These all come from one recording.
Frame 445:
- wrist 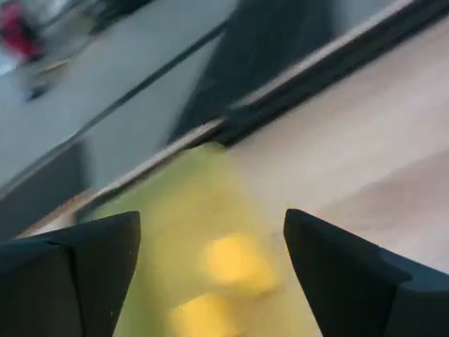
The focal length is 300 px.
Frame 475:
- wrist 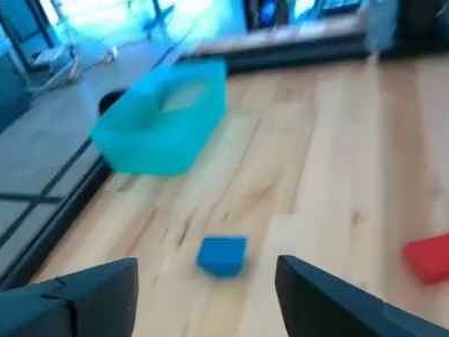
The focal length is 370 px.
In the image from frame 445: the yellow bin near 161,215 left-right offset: 1.3 in to the left
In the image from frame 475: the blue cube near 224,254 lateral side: right
